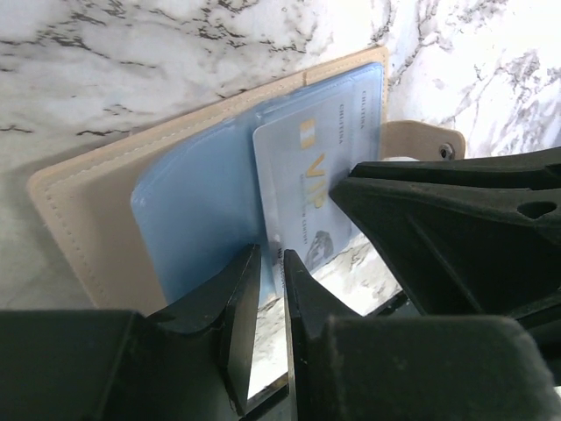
end effector lateral offset to the card holder at (x=83, y=210) (centimeters): 5.1 left
the card holder at (x=83, y=210) depth (from camera) (centimeters): 9.8
